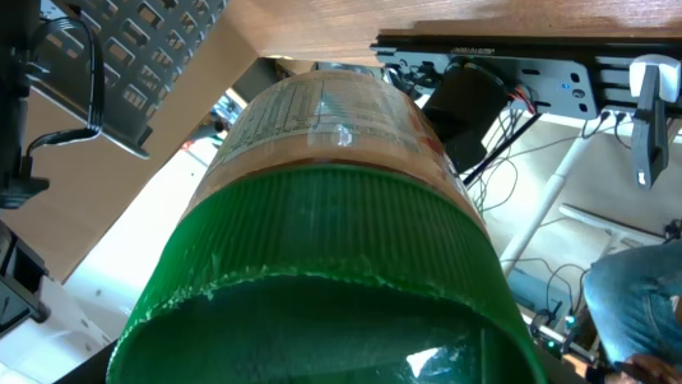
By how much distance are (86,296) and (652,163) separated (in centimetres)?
257.5

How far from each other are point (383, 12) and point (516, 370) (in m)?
0.436

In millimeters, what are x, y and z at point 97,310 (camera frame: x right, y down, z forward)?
(-1355, 660, 2256)

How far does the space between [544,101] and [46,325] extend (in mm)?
393

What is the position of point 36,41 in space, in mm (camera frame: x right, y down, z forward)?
(-157, -78, 203)

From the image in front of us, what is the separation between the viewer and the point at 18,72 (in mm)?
197

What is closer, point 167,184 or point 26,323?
point 26,323

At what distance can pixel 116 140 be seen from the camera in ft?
1.207

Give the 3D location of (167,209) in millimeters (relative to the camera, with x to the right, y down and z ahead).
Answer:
(-1033, 106, 2425)

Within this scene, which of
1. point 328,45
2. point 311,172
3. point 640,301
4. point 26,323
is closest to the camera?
point 311,172

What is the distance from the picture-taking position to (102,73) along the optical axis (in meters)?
0.206

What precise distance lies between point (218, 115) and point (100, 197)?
125.3 centimetres

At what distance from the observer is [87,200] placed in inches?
29.08

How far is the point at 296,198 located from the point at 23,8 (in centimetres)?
21.7

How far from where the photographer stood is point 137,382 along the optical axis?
0.071 meters

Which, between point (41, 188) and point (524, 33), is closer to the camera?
point (41, 188)

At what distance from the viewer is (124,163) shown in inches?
29.50

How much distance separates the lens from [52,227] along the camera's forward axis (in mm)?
716

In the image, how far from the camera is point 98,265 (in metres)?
2.240

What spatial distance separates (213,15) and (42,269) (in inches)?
11.88

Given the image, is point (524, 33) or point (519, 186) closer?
point (524, 33)

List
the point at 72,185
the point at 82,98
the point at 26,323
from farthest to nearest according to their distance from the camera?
the point at 72,185 > the point at 82,98 > the point at 26,323

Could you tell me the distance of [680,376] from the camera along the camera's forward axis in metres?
1.011
